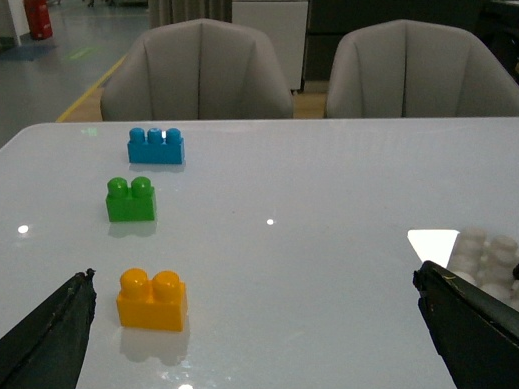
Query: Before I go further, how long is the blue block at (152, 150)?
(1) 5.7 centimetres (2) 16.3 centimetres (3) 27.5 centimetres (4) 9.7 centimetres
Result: (4) 9.7 centimetres
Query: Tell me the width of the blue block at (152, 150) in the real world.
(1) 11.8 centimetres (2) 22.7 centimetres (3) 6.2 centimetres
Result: (3) 6.2 centimetres
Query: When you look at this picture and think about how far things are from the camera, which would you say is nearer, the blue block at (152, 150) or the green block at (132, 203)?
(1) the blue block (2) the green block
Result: (2) the green block
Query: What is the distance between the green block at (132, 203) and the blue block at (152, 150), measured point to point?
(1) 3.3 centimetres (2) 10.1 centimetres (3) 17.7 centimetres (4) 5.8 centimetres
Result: (3) 17.7 centimetres
